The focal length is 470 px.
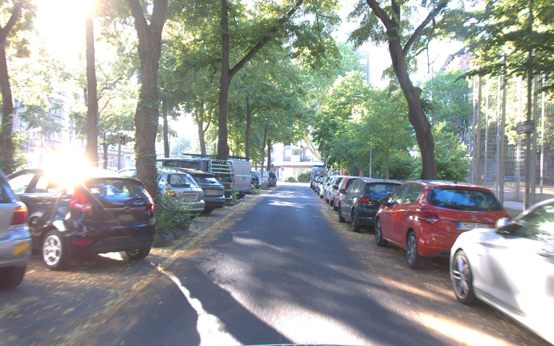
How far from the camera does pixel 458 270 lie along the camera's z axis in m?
6.07

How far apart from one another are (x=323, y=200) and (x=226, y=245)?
17831 millimetres

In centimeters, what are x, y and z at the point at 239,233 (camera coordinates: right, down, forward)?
(-96, 146, 1199)

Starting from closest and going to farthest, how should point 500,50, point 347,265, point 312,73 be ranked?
point 347,265 → point 500,50 → point 312,73

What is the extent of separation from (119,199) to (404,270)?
15.3 feet

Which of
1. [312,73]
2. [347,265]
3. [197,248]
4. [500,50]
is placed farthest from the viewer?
[312,73]

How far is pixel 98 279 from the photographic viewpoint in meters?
6.57

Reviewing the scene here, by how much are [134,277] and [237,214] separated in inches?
425

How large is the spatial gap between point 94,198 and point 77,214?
1.03ft

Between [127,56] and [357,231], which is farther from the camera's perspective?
[357,231]

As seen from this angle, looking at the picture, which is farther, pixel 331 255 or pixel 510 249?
pixel 331 255

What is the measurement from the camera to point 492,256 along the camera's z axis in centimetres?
507

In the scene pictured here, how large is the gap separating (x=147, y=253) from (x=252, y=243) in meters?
2.86

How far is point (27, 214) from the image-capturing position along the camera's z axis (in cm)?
568

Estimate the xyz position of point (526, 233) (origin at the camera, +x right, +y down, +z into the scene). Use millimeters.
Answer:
(2527, 583, 4721)

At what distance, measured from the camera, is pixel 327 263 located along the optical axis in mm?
7959

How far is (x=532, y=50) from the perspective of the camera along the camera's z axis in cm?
1109

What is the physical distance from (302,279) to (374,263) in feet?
6.31

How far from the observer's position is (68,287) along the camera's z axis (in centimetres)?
609

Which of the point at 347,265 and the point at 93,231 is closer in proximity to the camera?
the point at 93,231

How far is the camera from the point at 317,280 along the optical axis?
6.72 meters

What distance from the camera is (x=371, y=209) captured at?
12.4 m

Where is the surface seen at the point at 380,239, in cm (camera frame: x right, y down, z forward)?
(232, 143, 1051)
